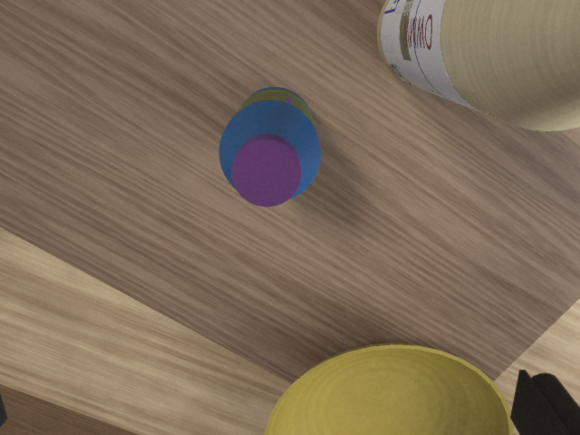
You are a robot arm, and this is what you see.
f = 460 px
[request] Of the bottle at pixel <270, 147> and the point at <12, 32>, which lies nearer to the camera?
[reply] bottle at pixel <270, 147>
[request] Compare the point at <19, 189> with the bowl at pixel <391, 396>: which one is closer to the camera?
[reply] point at <19, 189>
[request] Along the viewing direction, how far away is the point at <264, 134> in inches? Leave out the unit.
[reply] 8
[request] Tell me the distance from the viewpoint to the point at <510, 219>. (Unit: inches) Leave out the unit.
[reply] 13
